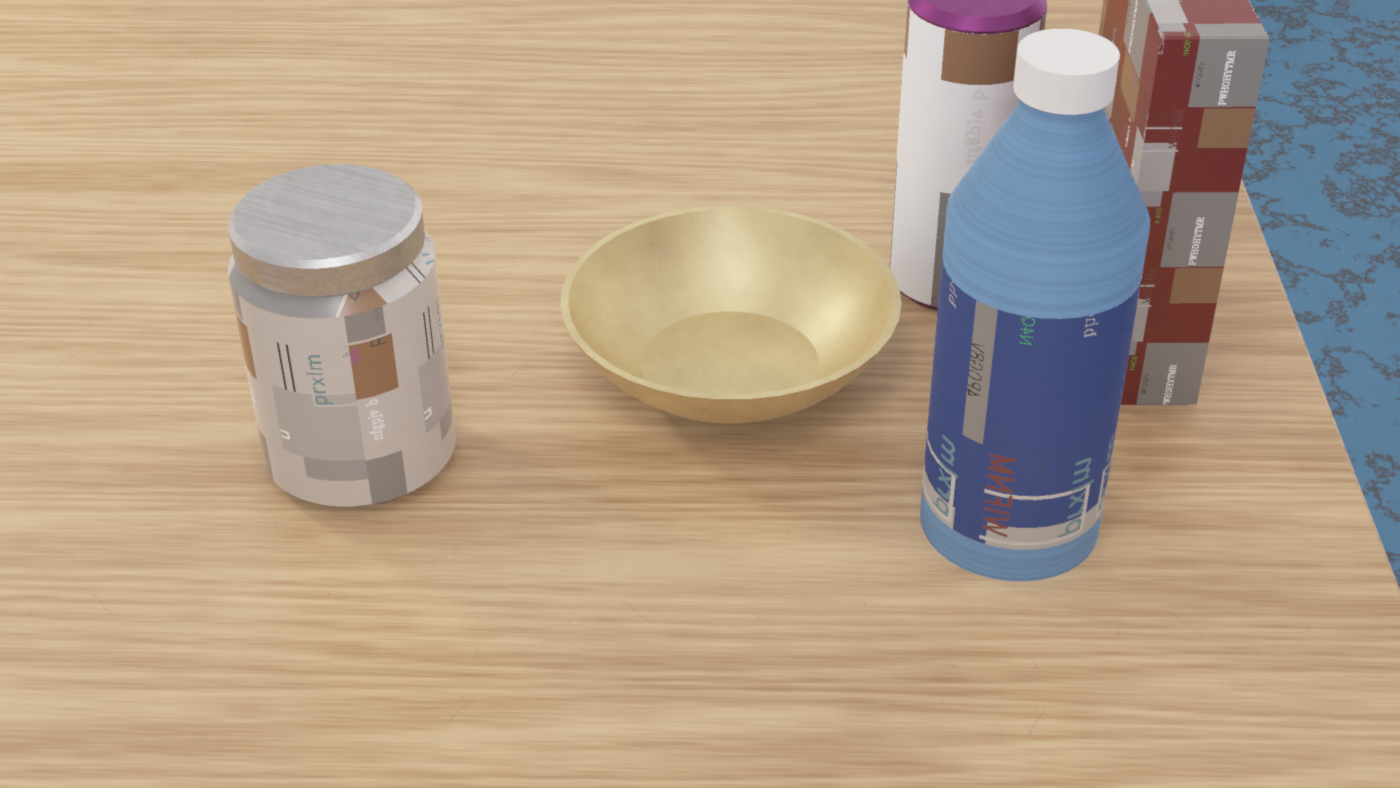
Of the bottle at pixel 1034,323 and the bowl at pixel 730,311, the camera is farther from the bowl.
The scene depth at the box at pixel 1182,170 is 65.6 cm.
Given the jar at pixel 342,334 and the spot at 1316,380, the farther one from the lens is the spot at 1316,380.
Subtracting the depth of the spot at 1041,318 from that of the spot at 924,27 gives 12.5 cm.
